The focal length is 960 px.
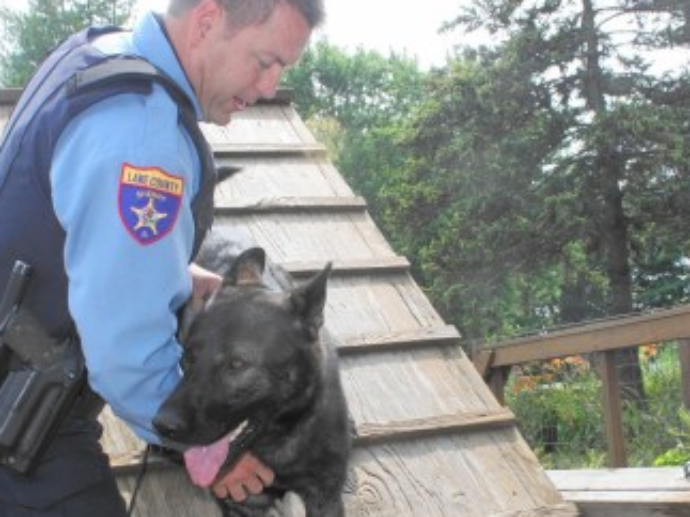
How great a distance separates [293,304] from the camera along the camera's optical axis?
261 cm

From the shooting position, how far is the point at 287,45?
2.19 meters

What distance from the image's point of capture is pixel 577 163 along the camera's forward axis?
18763 mm

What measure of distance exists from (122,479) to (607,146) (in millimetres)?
16127

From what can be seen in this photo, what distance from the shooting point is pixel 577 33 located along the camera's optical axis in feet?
62.6

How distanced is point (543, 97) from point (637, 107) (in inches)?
79.5

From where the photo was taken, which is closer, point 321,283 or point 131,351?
point 131,351

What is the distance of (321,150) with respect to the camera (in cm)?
550

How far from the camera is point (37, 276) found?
2.06 m

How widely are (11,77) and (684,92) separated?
18.3m

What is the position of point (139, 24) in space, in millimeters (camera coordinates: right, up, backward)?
(-480, 545, -2275)

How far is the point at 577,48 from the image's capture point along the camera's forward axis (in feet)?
63.0

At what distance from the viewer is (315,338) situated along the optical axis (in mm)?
2665

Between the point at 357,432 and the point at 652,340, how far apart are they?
324 centimetres

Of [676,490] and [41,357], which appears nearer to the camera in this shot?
[41,357]

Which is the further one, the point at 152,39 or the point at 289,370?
the point at 289,370

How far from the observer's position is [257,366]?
249cm

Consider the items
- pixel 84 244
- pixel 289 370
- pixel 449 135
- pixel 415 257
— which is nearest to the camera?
pixel 84 244

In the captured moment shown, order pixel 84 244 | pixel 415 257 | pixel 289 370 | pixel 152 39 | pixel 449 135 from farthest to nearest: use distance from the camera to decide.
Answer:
pixel 415 257 → pixel 449 135 → pixel 289 370 → pixel 152 39 → pixel 84 244

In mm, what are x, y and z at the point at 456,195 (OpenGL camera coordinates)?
(2330, 1308, -20298)

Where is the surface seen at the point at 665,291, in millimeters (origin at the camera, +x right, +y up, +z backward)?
(12875, -1358, -38698)

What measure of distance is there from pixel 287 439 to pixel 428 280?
19170mm

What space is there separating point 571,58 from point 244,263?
17.6m
